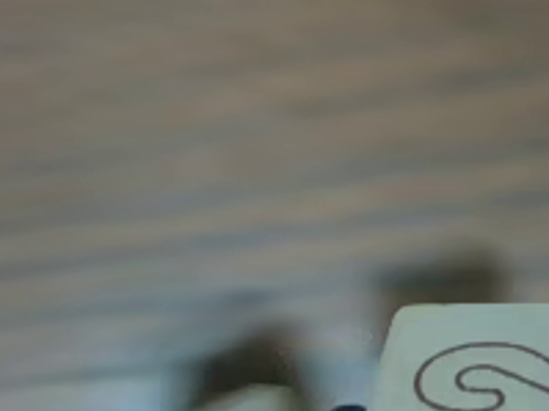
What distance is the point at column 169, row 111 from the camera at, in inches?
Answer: 8.4 inches
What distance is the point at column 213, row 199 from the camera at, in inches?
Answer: 8.5 inches
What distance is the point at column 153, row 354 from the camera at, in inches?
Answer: 8.8 inches
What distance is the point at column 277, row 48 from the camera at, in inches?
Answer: 8.2 inches
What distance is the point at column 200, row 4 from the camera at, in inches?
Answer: 8.2 inches
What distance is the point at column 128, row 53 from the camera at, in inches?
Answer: 8.4 inches
